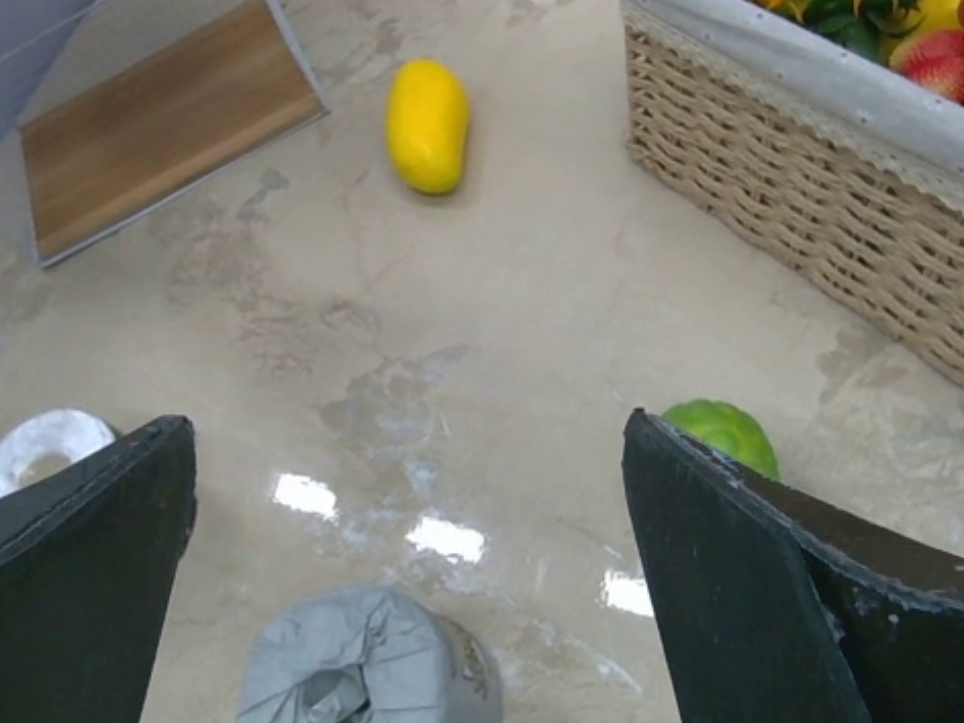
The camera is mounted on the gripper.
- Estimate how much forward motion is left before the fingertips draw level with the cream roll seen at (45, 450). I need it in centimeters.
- 17.8 centimeters.
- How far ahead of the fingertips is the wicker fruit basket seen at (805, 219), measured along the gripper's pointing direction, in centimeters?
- 27.1 centimeters.
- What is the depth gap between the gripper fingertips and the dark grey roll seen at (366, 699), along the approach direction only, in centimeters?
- 2.7 centimeters.
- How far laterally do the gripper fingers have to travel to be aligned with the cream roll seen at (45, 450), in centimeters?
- 22.5 centimeters left.
